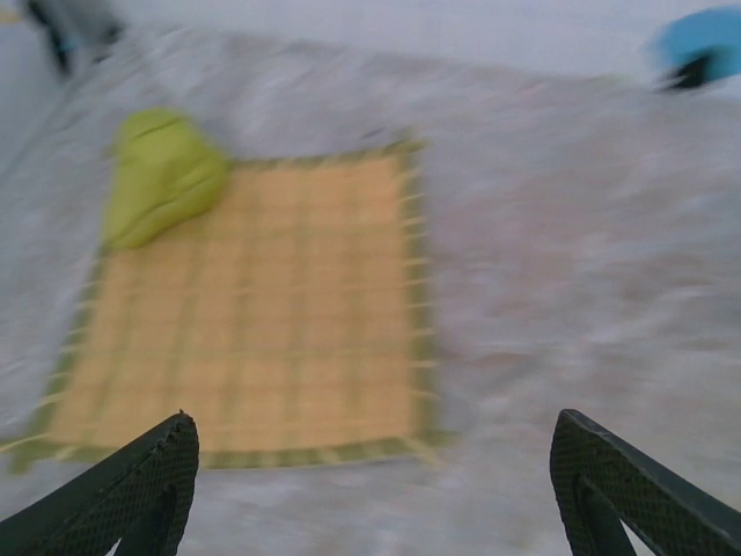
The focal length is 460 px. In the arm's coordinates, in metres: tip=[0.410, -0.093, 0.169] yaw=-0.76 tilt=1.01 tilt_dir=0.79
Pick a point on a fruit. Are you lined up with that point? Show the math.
Fruit: at (162, 174)
Going straight down, the gripper lands at: (362, 500)
Gap right in the image ~ -0.117 m
Gap up in the image ~ 0.166 m
Image right, in the arm's axes = (cos(yaw), sin(yaw)) = (cos(-0.76), sin(-0.76)) = (0.725, -0.689)
Image up, in the arm's axes = (-sin(yaw), cos(yaw)) = (0.689, 0.725)
Move = gap right * image right + gap up * image up = -0.117 * (0.725, -0.689) + 0.166 * (0.689, 0.725) = (0.030, 0.201) m
Goal = tip + move = (0.410, -0.093) + (0.030, 0.201) = (0.440, 0.108) m
Length of the move = sqrt(0.030**2 + 0.201**2) = 0.203 m
Lined up (within 0.02 m)? 0.203 >= 0.02, so no
